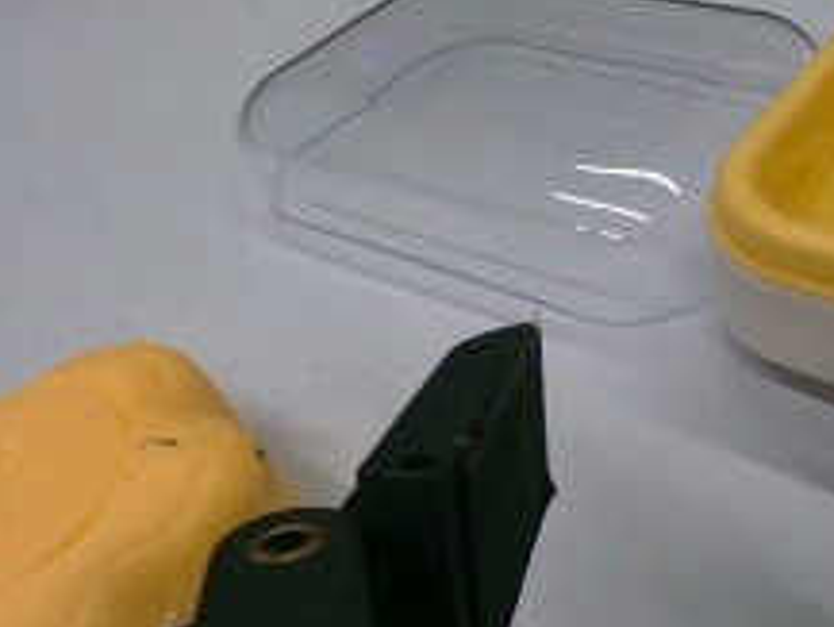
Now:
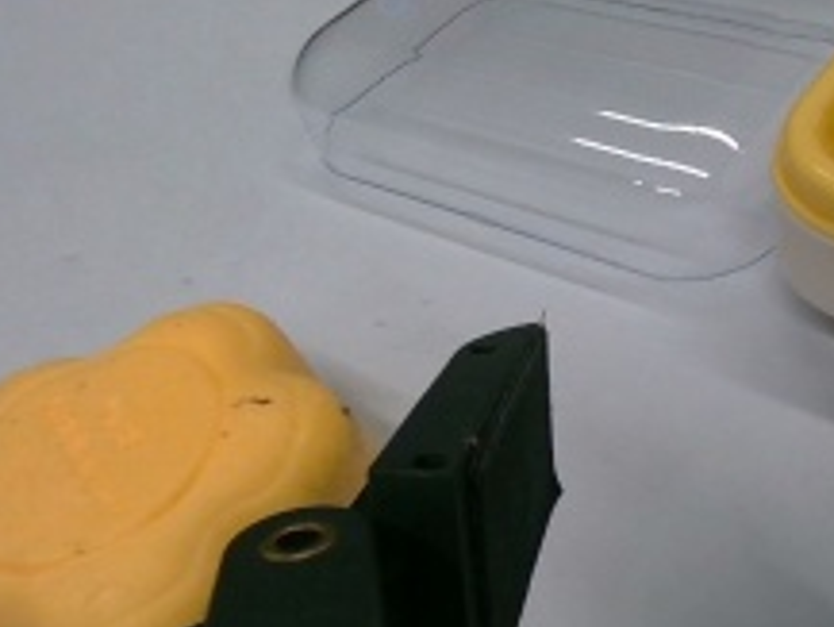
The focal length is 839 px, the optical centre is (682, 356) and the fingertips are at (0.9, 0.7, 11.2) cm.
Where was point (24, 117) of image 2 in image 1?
out of view
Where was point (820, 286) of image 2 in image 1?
[759, 331]
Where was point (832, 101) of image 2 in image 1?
[767, 148]
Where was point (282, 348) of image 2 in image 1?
[201, 388]
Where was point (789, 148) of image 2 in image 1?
[723, 192]
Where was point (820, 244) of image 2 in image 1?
[756, 288]
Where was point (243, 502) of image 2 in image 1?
[141, 547]
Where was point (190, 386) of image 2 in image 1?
[95, 426]
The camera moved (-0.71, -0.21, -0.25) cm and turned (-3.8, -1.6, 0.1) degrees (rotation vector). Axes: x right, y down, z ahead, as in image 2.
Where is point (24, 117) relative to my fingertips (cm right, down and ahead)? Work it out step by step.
Same point in image 1: out of view, so can't triangulate
Depth ≈ 24.4 cm
Right of the camera ≈ -19.4 cm
Down from the camera ≈ -7.1 cm
From the fingertips = (right, down, depth) - fingertips = (-19.4, -7.1, 24.4) - (0.9, 0.7, 11.2) = (-20.3, -7.8, 13.2) cm
Between the fingers? no
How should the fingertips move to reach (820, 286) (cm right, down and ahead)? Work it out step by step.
Same point in image 1: (759, 331)
Lens distortion: small
Without the rotation = (759, 331) rotated by (3.8, 1.6, -0.1) degrees = (783, 275)
Shift in x = 783 - 820 = -37 px
Pixels from centre = 783 - 682 = 101 px
Depth = (focal length · move right - pixels from centre · move ahead) / shift = (839 · (-0.71) - 101 · (-0.25)) / (-37) = (-595.69 - (-25.25)) / (-37) = -570.44 / (-37) = 15.4 cm
Right of the camera = (x - centre x) · depth / focal length = (820 - 682) · 15.4 / 839 = 2.5 cm
Down from the camera = (y - centre y) · depth / focal length = (286 - 356) · 15.4 / 839 = -1.3 cm
From the fingertips = (right, down, depth) - fingertips = (2.5, -1.3, 15.4) - (0.9, 0.7, 11.2) = (1.6, -2.0, 4.2) cm
Between the fingers? no
